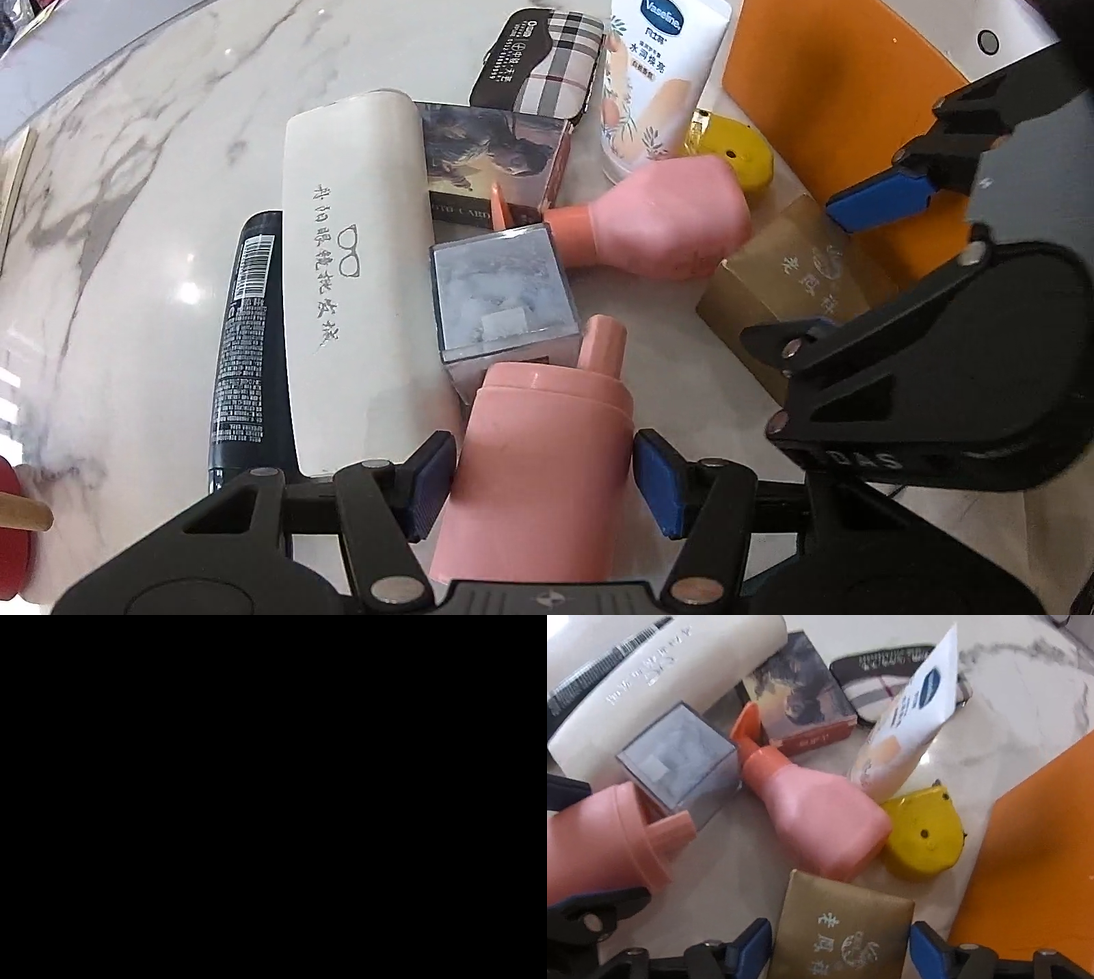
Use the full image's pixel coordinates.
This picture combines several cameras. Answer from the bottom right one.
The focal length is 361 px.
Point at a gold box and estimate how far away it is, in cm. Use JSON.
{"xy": [843, 948], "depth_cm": 13.2}
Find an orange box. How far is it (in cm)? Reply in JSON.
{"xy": [1054, 867], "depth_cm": 13.8}
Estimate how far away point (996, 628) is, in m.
0.317
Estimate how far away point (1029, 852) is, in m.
0.165
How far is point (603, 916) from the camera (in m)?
0.108
